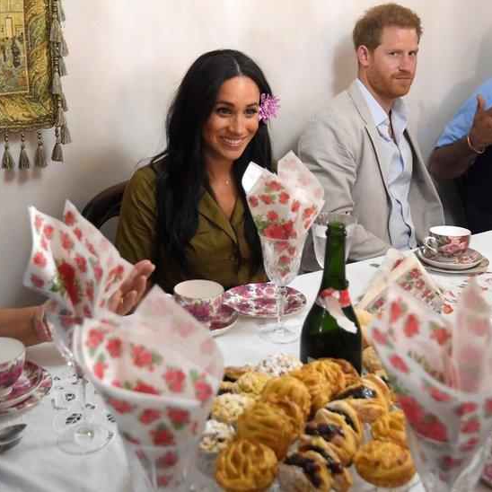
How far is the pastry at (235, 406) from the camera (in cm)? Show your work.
Opposite edges: (214, 400), (254, 400)
True span ~ 5.7 cm
Span in pixels = 254 - 214 = 40 px
Focal length ~ 720 px
Distance from the camera = focal length * true span / span in pixels = 720 * 5.7 / 40 = 102.6 cm
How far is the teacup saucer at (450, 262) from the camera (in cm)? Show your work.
Opposite edges: (416, 255), (484, 258)
True span ~ 16.6 cm
Span in pixels = sqrt((484 - 416)**2 + (258 - 255)**2) = 68 px
Distance from the camera = focal length * true span / span in pixels = 720 * 16.6 / 68 = 175.8 cm
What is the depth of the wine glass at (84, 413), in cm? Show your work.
Opposite edges: (67, 311), (79, 455)
True span ~ 21.6 cm
Span in pixels = sqrt((79 - 67)**2 + (455 - 311)**2) = 144 px
Distance from the camera = focal length * true span / span in pixels = 720 * 21.6 / 144 = 108.0 cm
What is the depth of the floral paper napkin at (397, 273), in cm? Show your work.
Opposite edges: (356, 304), (444, 304)
True span ~ 17.3 cm
Span in pixels = 444 - 356 = 88 px
Distance from the camera = focal length * true span / span in pixels = 720 * 17.3 / 88 = 141.5 cm
